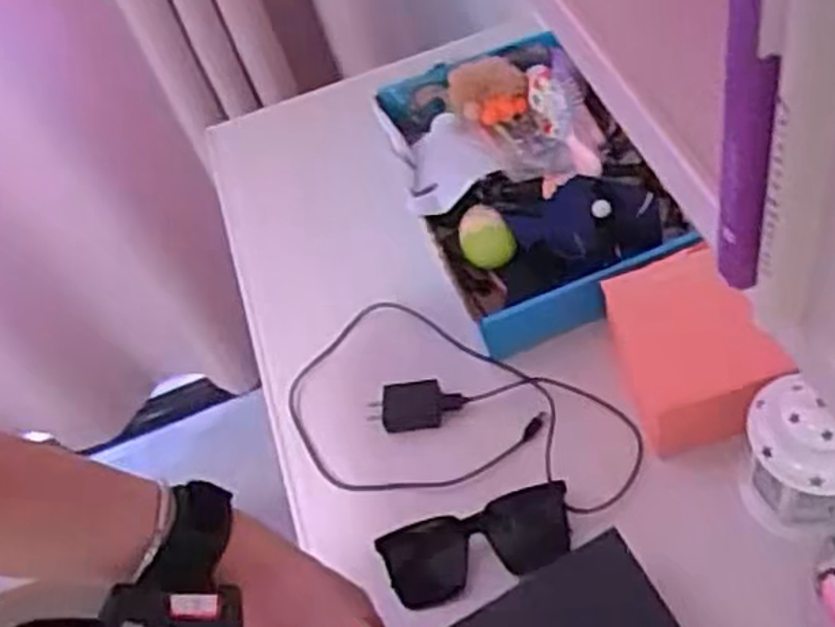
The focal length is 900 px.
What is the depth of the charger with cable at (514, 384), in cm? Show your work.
Edge pixels: (304, 363), (614, 507)
Real size ≈ 27.6 cm
Apparent size = √((614 - 304)² + (507 - 363)²) = 342 px
Distance from the camera = focal length · real size / apparent size = 900 · 27.6 / 342 = 72.6 cm
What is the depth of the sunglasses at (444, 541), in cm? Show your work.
Edge pixels: (388, 577), (569, 516)
Real size ≈ 14.0 cm
Apparent size = √((569 - 388)² + (577 - 516)²) = 191 px
Distance from the camera = focal length · real size / apparent size = 900 · 14.0 / 191 = 66.0 cm
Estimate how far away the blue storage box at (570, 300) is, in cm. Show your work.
Edge pixels: (441, 62), (568, 332)
Real size ≈ 28.2 cm
Apparent size = √((568 - 441)² + (332 - 62)²) = 298 px
Distance from the camera = focal length · real size / apparent size = 900 · 28.2 / 298 = 85.2 cm
